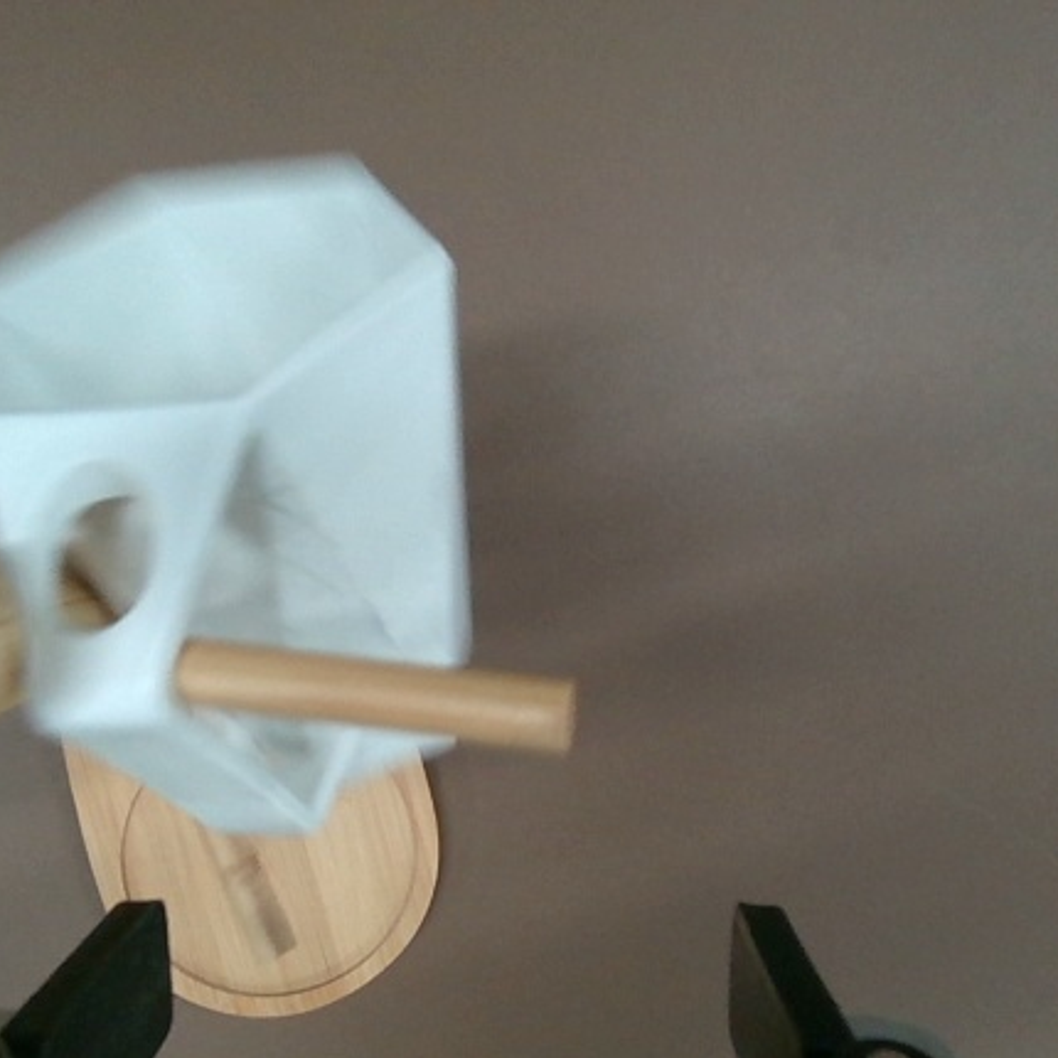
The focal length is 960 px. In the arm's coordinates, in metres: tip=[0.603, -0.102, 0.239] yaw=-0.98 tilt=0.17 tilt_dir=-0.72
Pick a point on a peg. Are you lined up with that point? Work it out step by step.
Peg: at (367, 690)
Where the gripper would land: (390, 726)
Offset right in the picture ≈ -0.013 m
Offset up in the picture ≈ 0.052 m
Picture right, in the arm's axes = (cos(yaw), sin(yaw)) = (cos(-0.98), sin(-0.98)) = (0.557, -0.830)
Picture up, in the arm's axes = (-sin(yaw), cos(yaw)) = (0.830, 0.557)
Move = offset right * picture right + offset up * picture up = -0.013 * (0.557, -0.830) + 0.052 * (0.830, 0.557) = (0.036, 0.040) m
New position = tip + move = (0.603, -0.102) + (0.036, 0.040) = (0.639, -0.062) m
Length of the move = sqrt(0.036^2 + 0.040^2) = 0.054 m
Lined up (within 0.02 m)? 0.054 >= 0.02, so no
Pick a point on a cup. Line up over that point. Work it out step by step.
Cup: at (247, 394)
Where the gripper would land: (390, 726)
Offset right in the picture ≈ -0.031 m
Offset up in the picture ≈ 0.096 m
Picture right, in the arm's axes = (cos(yaw), sin(yaw)) = (cos(-0.98), sin(-0.98)) = (0.557, -0.830)
Picture up, in the arm's axes = (-sin(yaw), cos(yaw)) = (0.830, 0.557)
Move = offset right * picture right + offset up * picture up = -0.031 * (0.557, -0.830) + 0.096 * (0.830, 0.557) = (0.062, 0.079) m
New position = tip + move = (0.603, -0.102) + (0.062, 0.079) = (0.665, -0.023) m
Length of the move = sqrt(0.062^2 + 0.079^2) = 0.100 m
Already lined up (within 0.02 m)? 0.100 >= 0.02, so no
